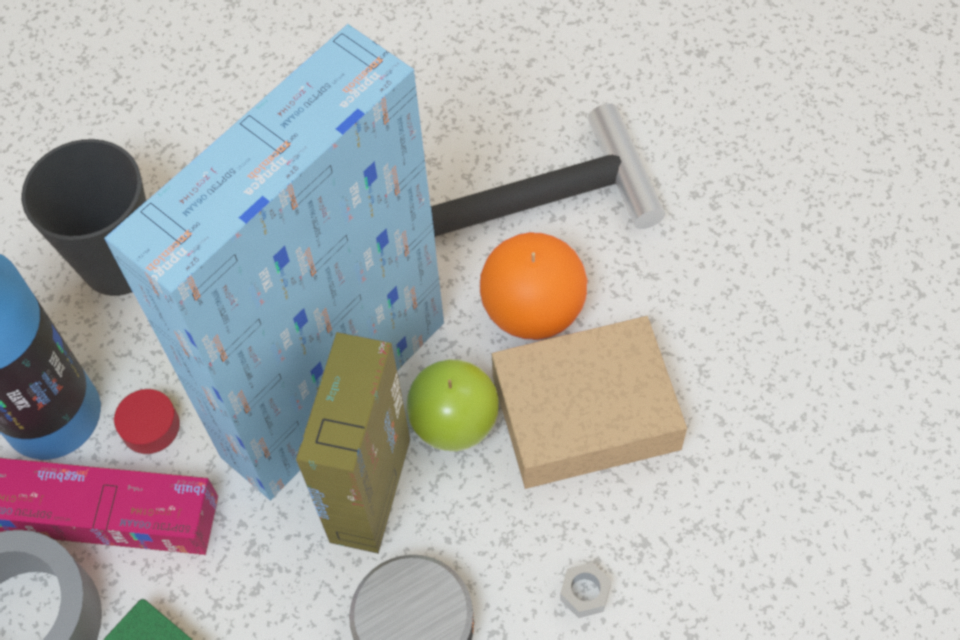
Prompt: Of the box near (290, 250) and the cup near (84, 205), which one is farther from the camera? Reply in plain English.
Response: For the cup near (84, 205) versus the box near (290, 250), the deeper object is the cup.

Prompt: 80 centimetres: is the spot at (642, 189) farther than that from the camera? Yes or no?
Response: Yes.

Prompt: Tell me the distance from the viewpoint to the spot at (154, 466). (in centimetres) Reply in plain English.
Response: The distance from the camera to the spot at (154, 466) is 103.8 centimetres.

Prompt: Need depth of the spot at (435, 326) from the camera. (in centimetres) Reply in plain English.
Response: The depth of the spot at (435, 326) is 107.5 centimetres.

